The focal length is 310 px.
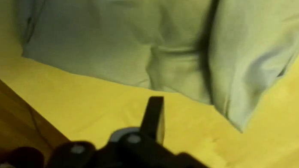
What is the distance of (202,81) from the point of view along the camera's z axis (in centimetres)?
31.8

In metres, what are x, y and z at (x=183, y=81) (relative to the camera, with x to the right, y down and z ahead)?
(0.035, -0.002, 0.318)

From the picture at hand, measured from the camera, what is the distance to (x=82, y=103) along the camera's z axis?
34.0 centimetres

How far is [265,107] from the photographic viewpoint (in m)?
0.352

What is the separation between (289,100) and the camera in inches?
13.77

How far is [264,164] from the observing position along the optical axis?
392mm

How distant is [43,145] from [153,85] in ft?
5.069

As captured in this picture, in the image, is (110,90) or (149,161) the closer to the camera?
(149,161)

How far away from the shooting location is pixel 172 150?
370mm

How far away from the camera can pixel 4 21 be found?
0.981ft

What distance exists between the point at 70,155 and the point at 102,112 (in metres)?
0.239

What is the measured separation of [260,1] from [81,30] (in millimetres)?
166

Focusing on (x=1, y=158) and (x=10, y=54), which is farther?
(x=1, y=158)

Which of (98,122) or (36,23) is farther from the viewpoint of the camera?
(98,122)

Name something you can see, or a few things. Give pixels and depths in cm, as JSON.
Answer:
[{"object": "pillowcase", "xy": [151, 2], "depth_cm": 28.4}]

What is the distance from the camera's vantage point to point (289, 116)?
0.360 meters

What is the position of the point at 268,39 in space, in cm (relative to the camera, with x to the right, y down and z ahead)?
(11.7, -4.4, 29.9)

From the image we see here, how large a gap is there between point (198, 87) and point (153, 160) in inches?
8.99
